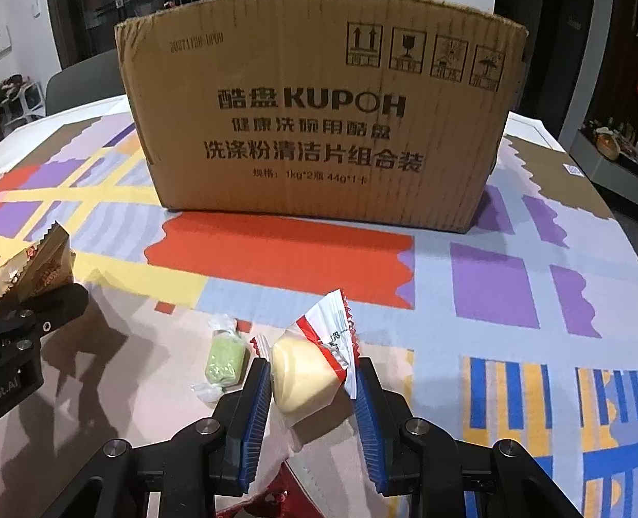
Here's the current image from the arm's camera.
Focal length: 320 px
Query: The green candy at x=225, y=365 farther than the yellow cake at x=307, y=380 by? Spell it out.
Result: Three centimetres
Query: Work out which of the cloth at x=487, y=288 and pixel x=282, y=231 is closer to the camera.
Result: The cloth at x=487, y=288
Query: Where along the depth axis is the open box at x=317, y=134, counting from the camera? Spell it out.
Result: Seventeen centimetres
Query: How far away from the viewer does pixel x=201, y=400 sit? Spell it out.
Result: Fourteen centimetres
Query: What depth does the camera see pixel x=472, y=159 at? Spell it out.
Result: Seventeen centimetres
